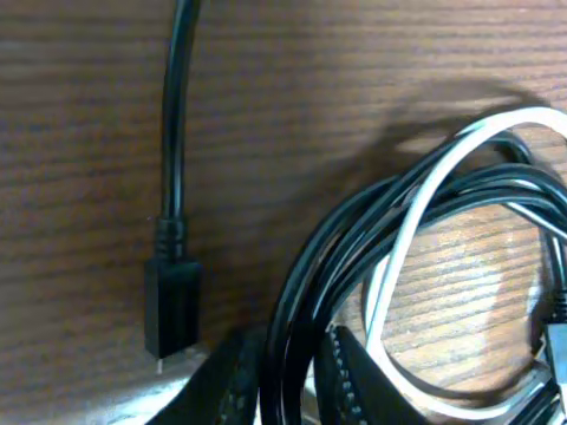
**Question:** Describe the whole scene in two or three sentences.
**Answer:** A black cable with a rectangular connector hangs down the left side of the view, over a brown surface with dark lines. To the right, a bundle of black cables is looped together with a white one. A bright reflection shows on the surface near the bottom left.

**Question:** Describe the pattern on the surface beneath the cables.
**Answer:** Dark, roughly parallel lines on brown

**Question:** Tell me how far into the scene the small black plug at (170, 300) sits, measured from the camera. Use a full sentence.
**Answer:** The depth of the small black plug at (170, 300) is 8.3 centimetres.

**Question:** Quick one: depth of the spot at (416, 119)? Use a full sentence.
**Answer:** Measured from the camera, the spot at (416, 119) is 10.2 centimetres away.

**Question:** Quick one: depth of the spot at (229, 222)? Use a full sentence.
**Answer:** The photo places the spot at (229, 222) at a depth of 9.0 centimetres.

**Question:** please estimate depth for the spot at (301, 334)
Use a full sentence.
**Answer:** The camera sees the spot at (301, 334) at a depth of 9.0 centimetres.

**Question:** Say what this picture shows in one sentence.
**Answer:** A close-up of black and white cables, some of them coiled together, lying on a brown surface.

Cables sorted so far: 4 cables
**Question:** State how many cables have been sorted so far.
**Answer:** 4 cables

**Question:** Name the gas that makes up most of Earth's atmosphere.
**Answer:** Nitrogen

